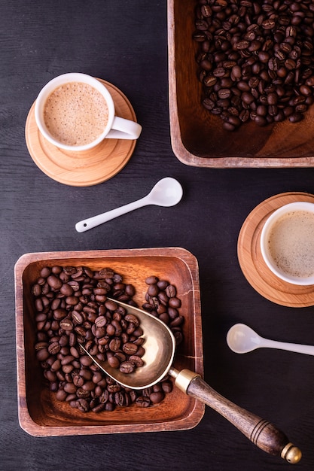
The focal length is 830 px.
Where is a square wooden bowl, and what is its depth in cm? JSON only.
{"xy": [122, 417], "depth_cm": 71.9}
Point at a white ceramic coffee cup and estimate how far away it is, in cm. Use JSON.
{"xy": [112, 123], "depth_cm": 69.9}
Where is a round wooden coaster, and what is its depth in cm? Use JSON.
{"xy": [84, 160], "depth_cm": 74.1}
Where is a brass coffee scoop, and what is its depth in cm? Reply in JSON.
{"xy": [194, 387], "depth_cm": 66.6}
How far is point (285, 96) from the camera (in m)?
0.74
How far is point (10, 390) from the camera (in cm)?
74.6
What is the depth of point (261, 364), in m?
0.75
